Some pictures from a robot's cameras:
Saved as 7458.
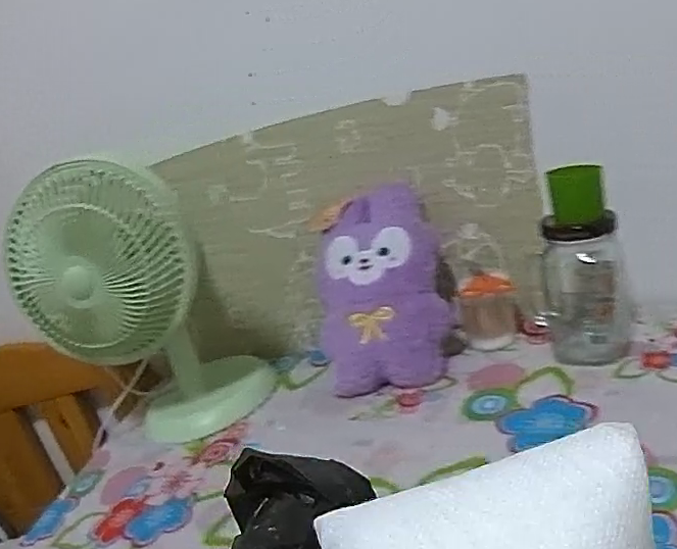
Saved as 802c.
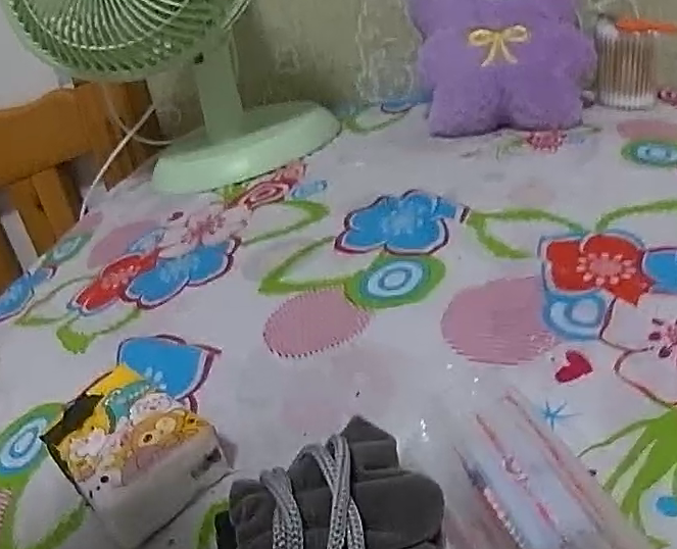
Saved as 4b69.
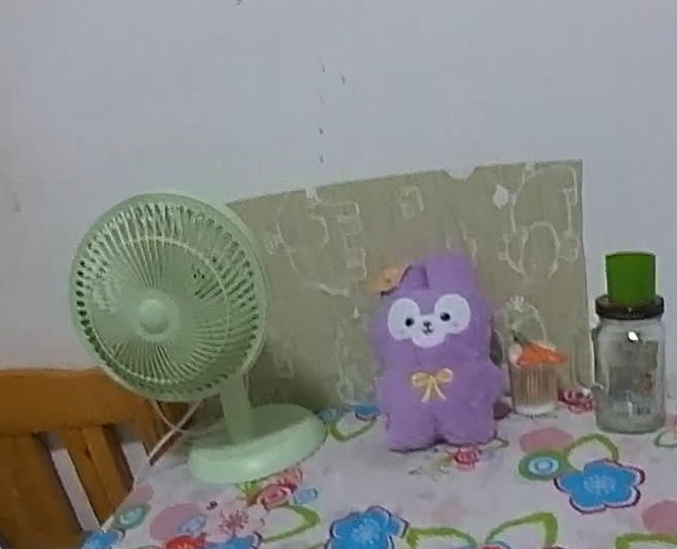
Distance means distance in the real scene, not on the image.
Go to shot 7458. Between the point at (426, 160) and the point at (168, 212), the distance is 28.5 cm.
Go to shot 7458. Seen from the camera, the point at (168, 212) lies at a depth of 57.4 cm.
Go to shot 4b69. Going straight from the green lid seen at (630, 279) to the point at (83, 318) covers 55.6 cm.
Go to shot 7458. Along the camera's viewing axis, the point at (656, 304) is 65.0 cm out.
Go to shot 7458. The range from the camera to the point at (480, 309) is 63.8 cm.
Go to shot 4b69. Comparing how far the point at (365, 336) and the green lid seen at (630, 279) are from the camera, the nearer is the green lid seen at (630, 279).
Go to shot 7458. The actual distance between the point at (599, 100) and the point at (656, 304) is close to 24.3 cm.
